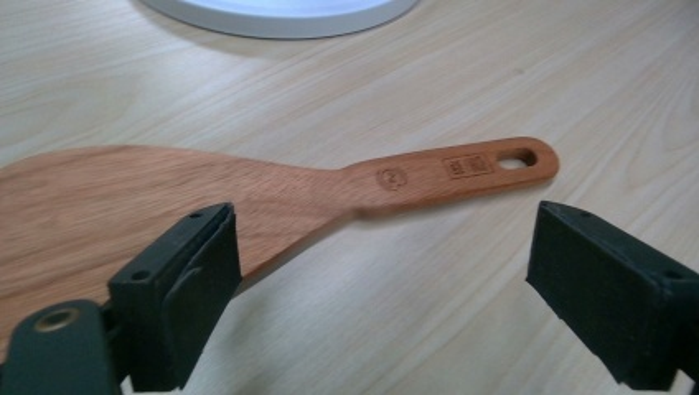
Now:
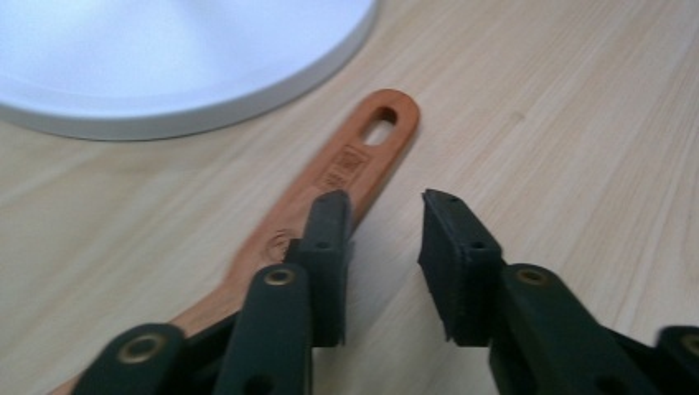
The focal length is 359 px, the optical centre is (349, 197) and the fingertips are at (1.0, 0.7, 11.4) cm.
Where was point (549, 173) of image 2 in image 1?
[535, 107]
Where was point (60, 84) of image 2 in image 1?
out of view
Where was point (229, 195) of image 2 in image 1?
[301, 77]
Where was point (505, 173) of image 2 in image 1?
[501, 101]
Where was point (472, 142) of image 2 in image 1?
[481, 79]
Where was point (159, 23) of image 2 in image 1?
out of view
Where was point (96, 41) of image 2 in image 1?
out of view
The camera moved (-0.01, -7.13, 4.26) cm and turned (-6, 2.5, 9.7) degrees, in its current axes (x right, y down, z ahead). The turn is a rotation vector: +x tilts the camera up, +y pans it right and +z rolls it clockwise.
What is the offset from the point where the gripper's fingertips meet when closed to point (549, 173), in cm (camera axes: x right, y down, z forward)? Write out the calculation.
Match in image 1: (535, 107)
Lens distortion: small
Corrected for the turn = (535, 107) rotated by (6, -2.5, -9.7) degrees = (501, 39)
Parallax in y = 39 - 173 = -134 px
Pixels from centre = 39 - 197 = -158 px
Depth = (focal length * move down - pixels from centre * move ahead) / parallax = (359 * (-7.13) - (-158) * 4.26) / (-134) = (-2559.67 - (-673.08)) / (-134) = -1886.59 / (-134) = 14.1 cm
Right of the camera = (x - centre x) * depth / focal length = (549 - 349) * 14.1 / 359 = 7.9 cm
Down from the camera = (y - centre y) * depth / focal length = (173 - 197) * 14.1 / 359 = -0.9 cm
From the fingertips = (right, down, depth) - fingertips = (7.9, -0.9, 14.1) - (1.0, 0.7, 11.4) = (6.9, -1.6, 2.7) cm
Would the fingertips close on that exact spot? no
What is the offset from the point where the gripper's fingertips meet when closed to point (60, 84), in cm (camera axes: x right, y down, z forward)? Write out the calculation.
Match in image 1: out of view, so can't triangulate
Depth by eye ~ 12.8 cm
Right of the camera = (x - centre x) * depth / focal length = (60 - 349) * 12.8 / 359 = -10.3 cm
Down from the camera = (y - centre y) * depth / focal length = (84 - 197) * 12.8 / 359 = -4.0 cm
From the fingertips = (right, down, depth) - fingertips = (-10.3, -4.0, 12.8) - (1.0, 0.7, 11.4) = (-11.3, -4.7, 1.4) cm
Would the fingertips close on that exact spot? no
